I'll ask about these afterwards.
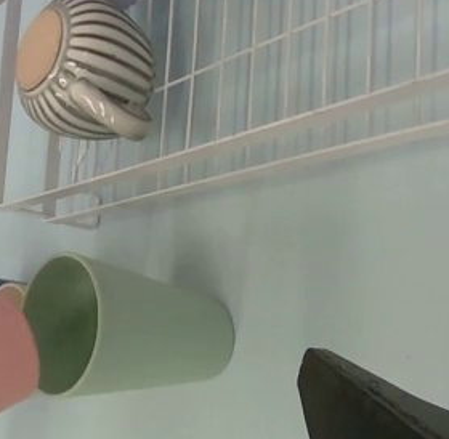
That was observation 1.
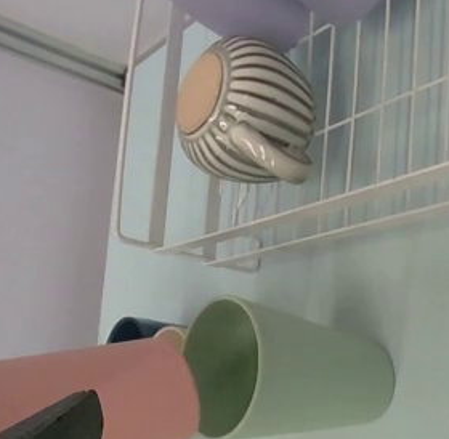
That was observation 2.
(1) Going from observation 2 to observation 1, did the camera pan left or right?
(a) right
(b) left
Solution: a
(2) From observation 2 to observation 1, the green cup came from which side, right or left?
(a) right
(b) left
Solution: a
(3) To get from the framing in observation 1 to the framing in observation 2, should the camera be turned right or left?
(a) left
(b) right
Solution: a
